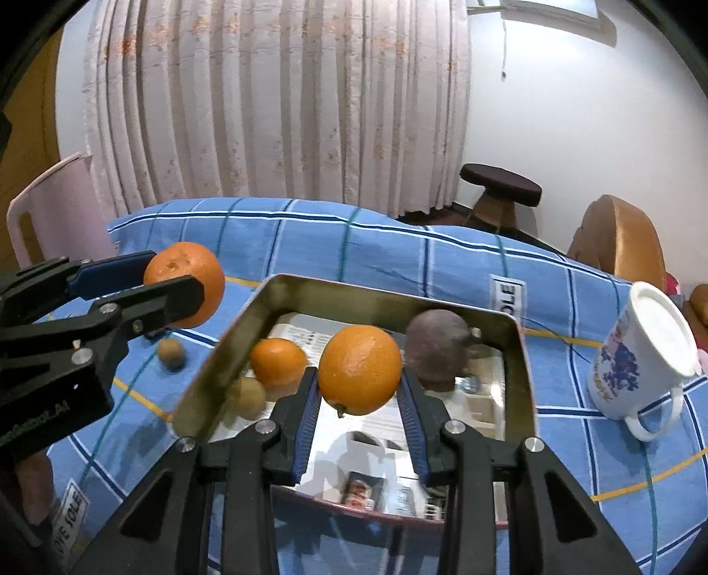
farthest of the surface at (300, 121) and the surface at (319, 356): the surface at (300, 121)
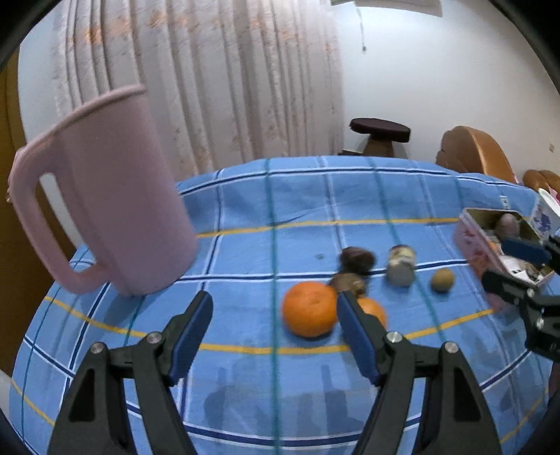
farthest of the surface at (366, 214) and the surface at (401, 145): the surface at (401, 145)
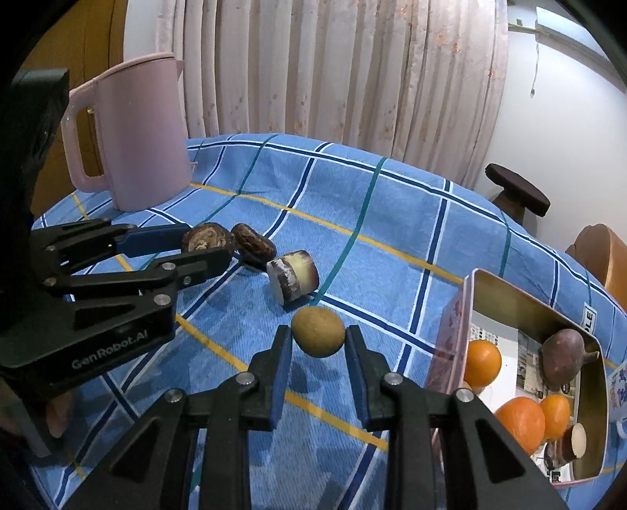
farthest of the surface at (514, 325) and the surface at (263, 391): the surface at (514, 325)
